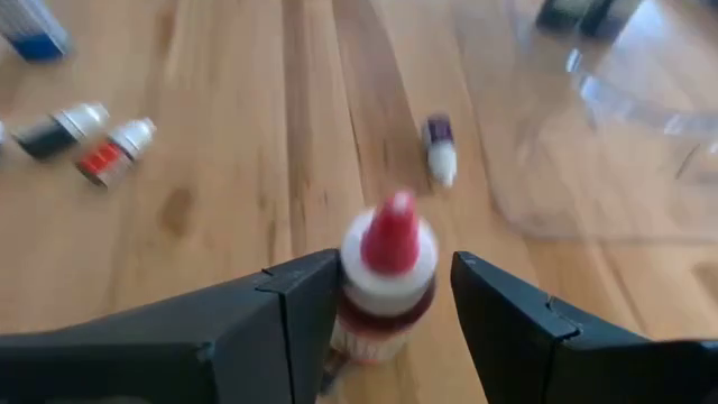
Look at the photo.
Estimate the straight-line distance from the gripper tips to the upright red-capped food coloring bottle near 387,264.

1.8 centimeters away.

